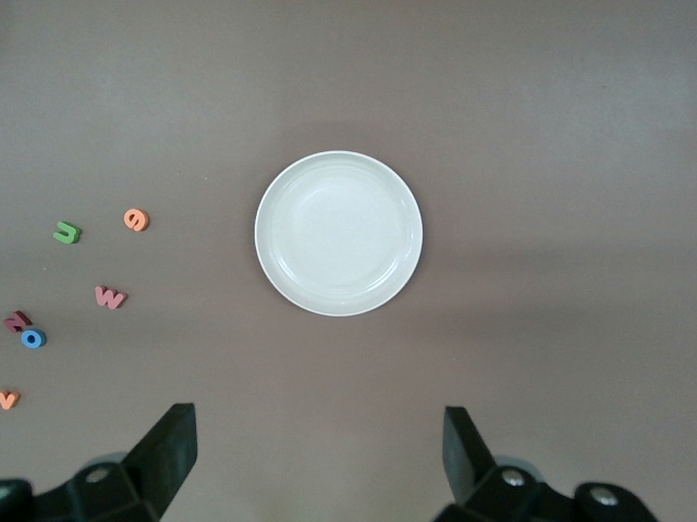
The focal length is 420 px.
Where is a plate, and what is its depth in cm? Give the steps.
Location: (338, 227)
Endpoints: (255, 233), (422, 233)
Size in pixels = 422 − 255 = 167 px
True size ≈ 19.8 cm
Distance = focal length × true size / size in pixels = 420 × 19.8 / 167 = 49.8 cm
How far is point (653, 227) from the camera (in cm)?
52.0
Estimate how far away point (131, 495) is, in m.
0.103
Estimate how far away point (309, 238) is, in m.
0.519
